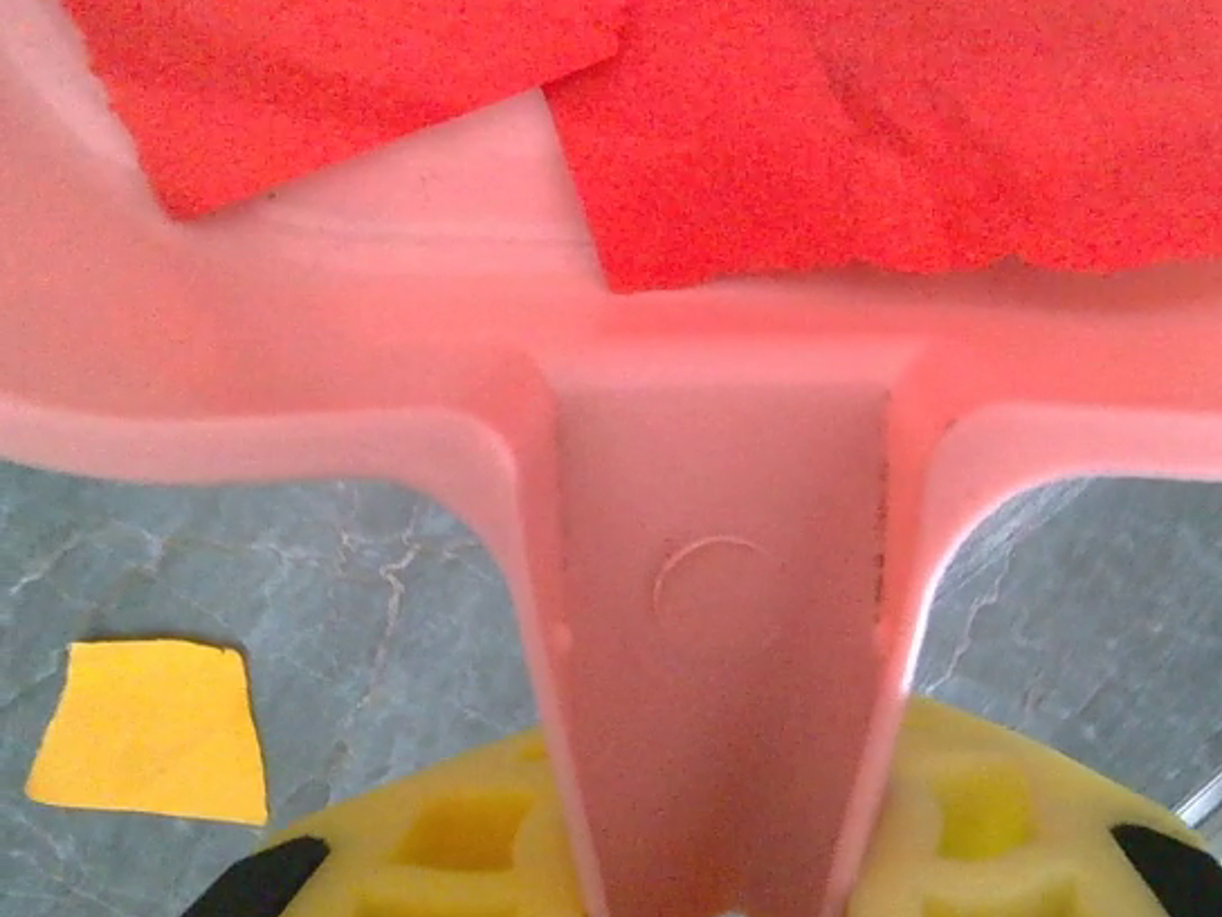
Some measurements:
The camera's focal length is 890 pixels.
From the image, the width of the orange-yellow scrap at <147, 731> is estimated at 6 cm.
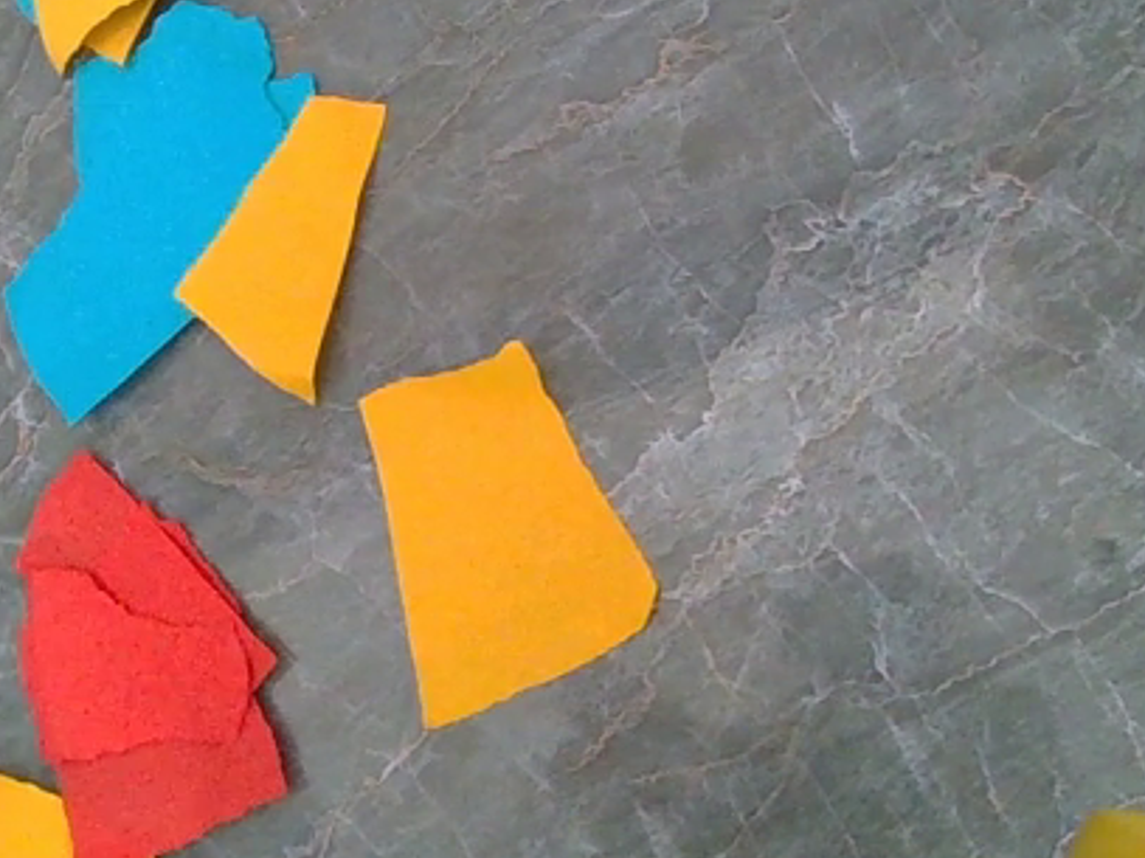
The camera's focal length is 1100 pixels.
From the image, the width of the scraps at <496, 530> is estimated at 4 cm.
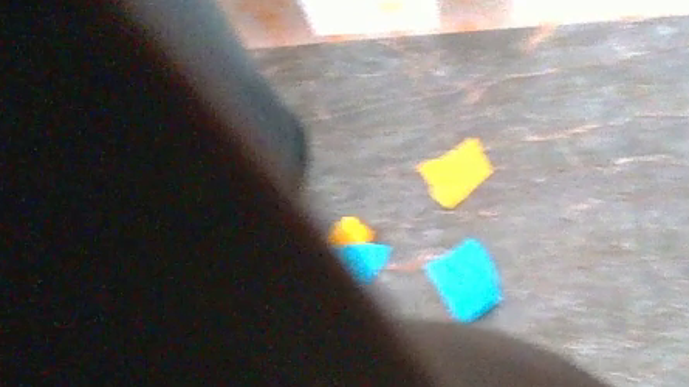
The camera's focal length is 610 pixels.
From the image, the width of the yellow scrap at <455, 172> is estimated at 5 cm.
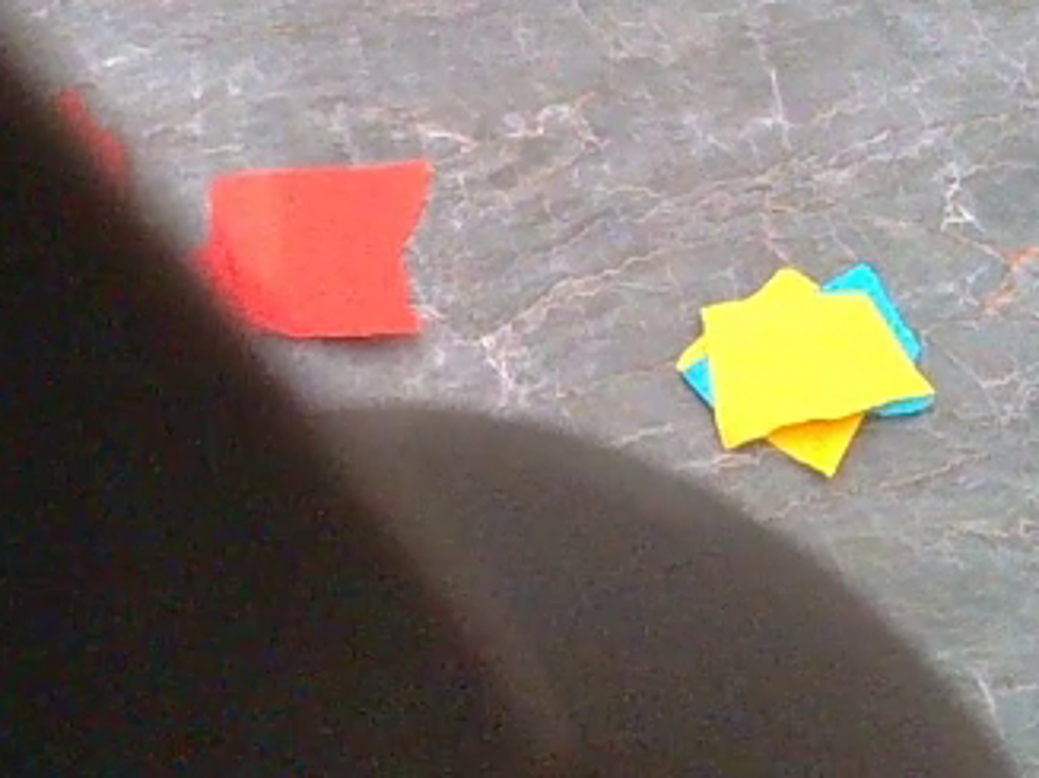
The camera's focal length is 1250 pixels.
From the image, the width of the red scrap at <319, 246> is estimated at 6 cm.
